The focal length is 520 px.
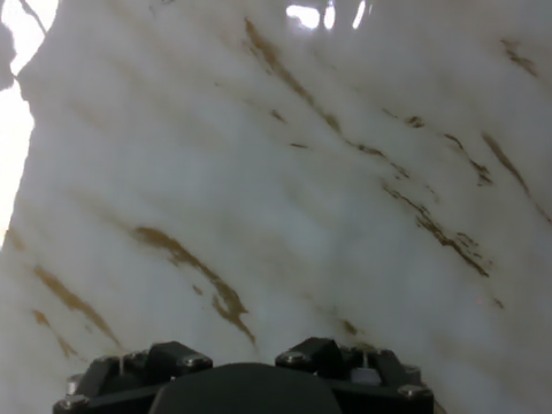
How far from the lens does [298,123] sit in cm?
34.3

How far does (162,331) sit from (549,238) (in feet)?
0.84

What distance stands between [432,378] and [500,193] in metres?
0.13

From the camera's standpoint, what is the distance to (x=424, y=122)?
34.1 centimetres

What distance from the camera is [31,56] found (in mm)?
345

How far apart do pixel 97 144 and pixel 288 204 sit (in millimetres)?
135

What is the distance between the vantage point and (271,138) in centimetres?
34.3

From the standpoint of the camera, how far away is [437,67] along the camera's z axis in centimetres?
34.0

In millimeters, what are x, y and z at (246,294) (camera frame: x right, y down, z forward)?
(-20, 59, 345)

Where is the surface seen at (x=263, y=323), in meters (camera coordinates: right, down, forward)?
(-0.008, 0.077, 0.345)

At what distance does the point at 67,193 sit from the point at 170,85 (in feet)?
0.33

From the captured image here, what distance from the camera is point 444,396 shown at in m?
0.34

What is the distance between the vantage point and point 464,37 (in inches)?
13.38

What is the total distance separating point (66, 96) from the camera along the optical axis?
1.132 ft

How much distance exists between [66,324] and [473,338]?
268 millimetres

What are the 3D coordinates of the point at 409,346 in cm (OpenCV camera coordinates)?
(8.7, 9.1, 34.3)

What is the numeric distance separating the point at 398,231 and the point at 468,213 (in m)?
0.05

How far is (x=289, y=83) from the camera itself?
0.34 meters
